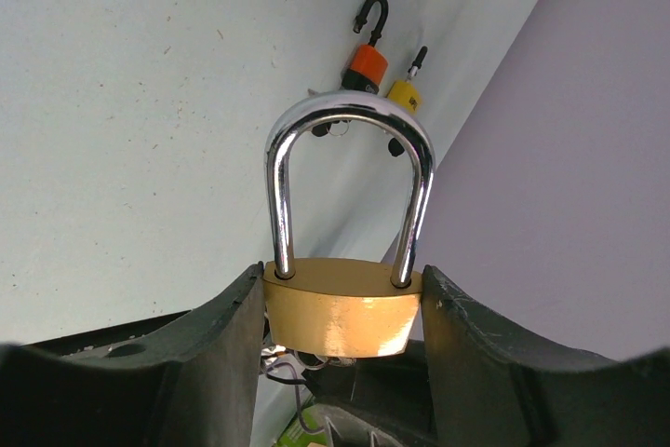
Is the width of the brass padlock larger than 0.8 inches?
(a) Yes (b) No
a
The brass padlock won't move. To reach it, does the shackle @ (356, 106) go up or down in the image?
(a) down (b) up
a
